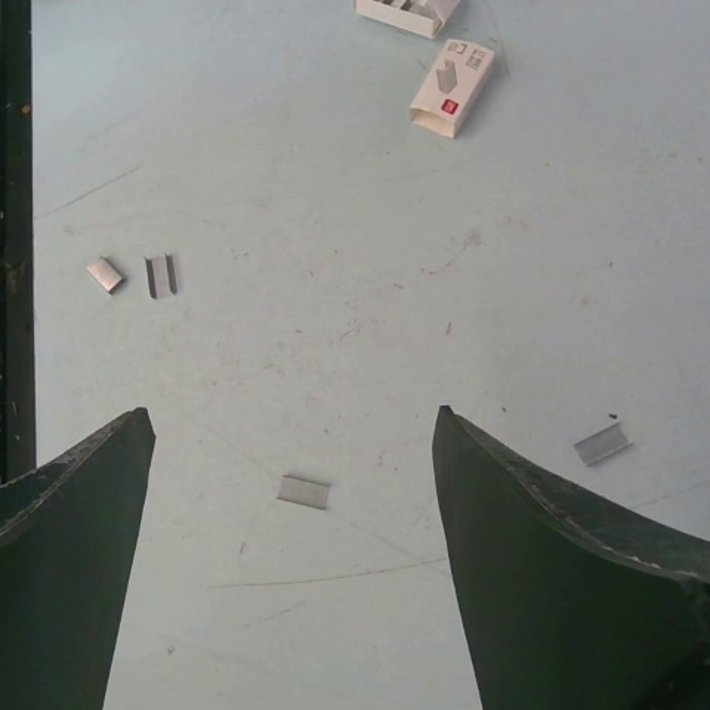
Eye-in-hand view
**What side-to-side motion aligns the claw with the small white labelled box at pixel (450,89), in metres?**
right 0.093 metres

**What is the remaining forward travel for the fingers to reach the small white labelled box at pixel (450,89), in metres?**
approximately 0.277 metres

